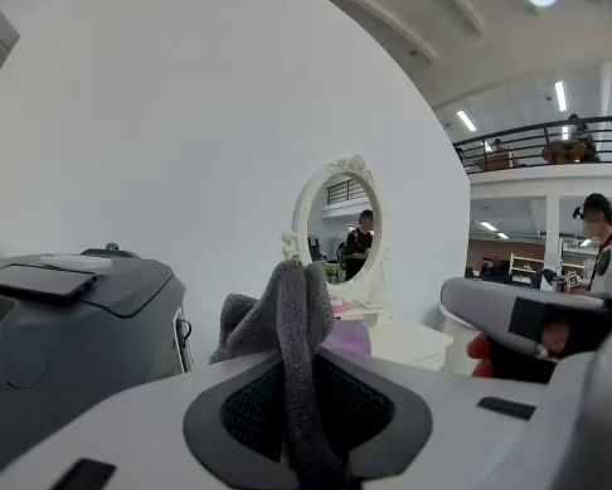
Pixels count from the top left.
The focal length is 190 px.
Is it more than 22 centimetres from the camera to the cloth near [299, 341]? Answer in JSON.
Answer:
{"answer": false}
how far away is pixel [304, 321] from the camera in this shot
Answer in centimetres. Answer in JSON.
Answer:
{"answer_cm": 9.5}
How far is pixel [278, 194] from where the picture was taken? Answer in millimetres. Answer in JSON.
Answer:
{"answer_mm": 773}
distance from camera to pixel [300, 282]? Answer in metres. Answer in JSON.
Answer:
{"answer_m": 0.102}
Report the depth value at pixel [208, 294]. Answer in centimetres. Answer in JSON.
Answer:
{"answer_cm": 67.8}
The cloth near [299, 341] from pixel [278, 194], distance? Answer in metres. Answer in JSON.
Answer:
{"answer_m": 0.737}
